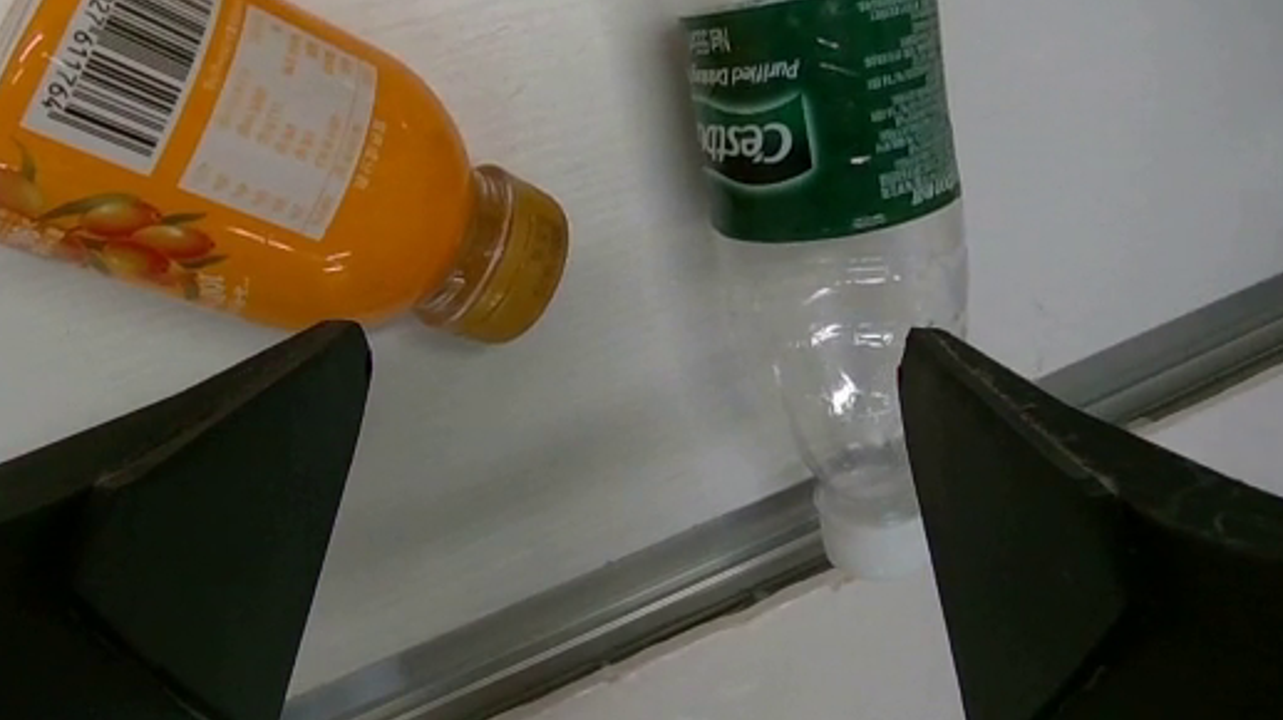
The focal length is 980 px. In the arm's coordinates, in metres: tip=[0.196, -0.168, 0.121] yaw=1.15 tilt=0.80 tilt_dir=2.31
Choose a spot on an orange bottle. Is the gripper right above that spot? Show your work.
Orange bottle: pixel (236, 130)
Going straight down, the gripper lands at: (517, 263)
Error right in the image ≈ -0.055 m
Error up in the image ≈ 0.031 m
Image right, in the arm's axes = (cos(yaw), sin(yaw)) = (cos(1.15), sin(1.15)) = (0.408, 0.913)
Image up, in the arm's axes = (-sin(yaw), cos(yaw)) = (-0.913, 0.408)
Move = error right × image right + error up × image up = -0.055 × (0.408, 0.913) + 0.031 × (-0.913, 0.408) = (-0.051, -0.038) m
Target = tip + move = (0.196, -0.168) + (-0.051, -0.038) = (0.145, -0.206) m
Distance to move = √((-0.051)² + (-0.038)²) = 0.064 m
Lined up (within 0.02 m)? 0.064 ≥ 0.02, so no
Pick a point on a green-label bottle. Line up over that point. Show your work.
Green-label bottle: pixel (820, 105)
Going straight down, the gripper lands at: (517, 263)
Error right in the image ≈ 0.065 m
Error up in the image ≈ 0.034 m
Image right, in the arm's axes = (cos(yaw), sin(yaw)) = (cos(1.15), sin(1.15)) = (0.408, 0.913)
Image up, in the arm's axes = (-sin(yaw), cos(yaw)) = (-0.913, 0.408)
Move = error right × image right + error up × image up = 0.065 × (0.408, 0.913) + 0.034 × (-0.913, 0.408) = (-0.005, 0.073) m
Target = tip + move = (0.196, -0.168) + (-0.005, 0.073) = (0.191, -0.095) m
Distance to move = √((-0.005)² + 0.073²) = 0.073 m
Lined up already (within 0.02 m)? 0.073 ≥ 0.02, so no
